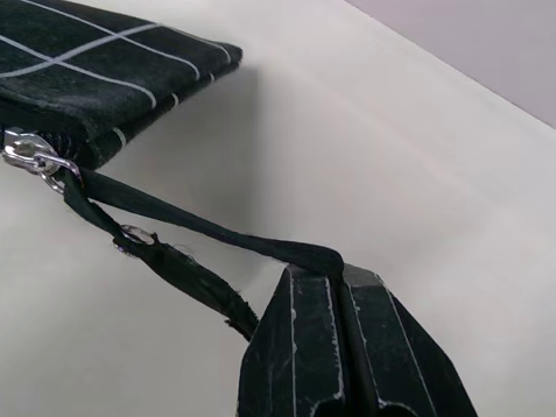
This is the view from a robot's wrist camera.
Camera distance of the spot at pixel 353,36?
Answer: 265 millimetres
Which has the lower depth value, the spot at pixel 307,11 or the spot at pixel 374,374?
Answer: The spot at pixel 374,374
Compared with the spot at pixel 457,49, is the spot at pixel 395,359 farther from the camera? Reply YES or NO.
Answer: NO
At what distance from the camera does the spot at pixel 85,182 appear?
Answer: 110 millimetres
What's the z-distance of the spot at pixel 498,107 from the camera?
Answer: 249 millimetres
